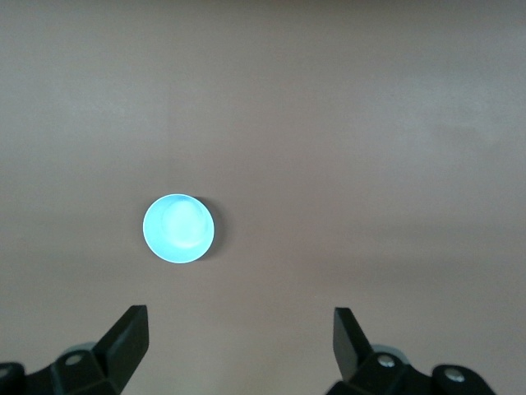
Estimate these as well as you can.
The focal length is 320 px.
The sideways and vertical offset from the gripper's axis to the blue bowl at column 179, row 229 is 0.140 m left and 0.043 m down.
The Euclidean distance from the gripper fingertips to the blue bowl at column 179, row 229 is 0.437 m.
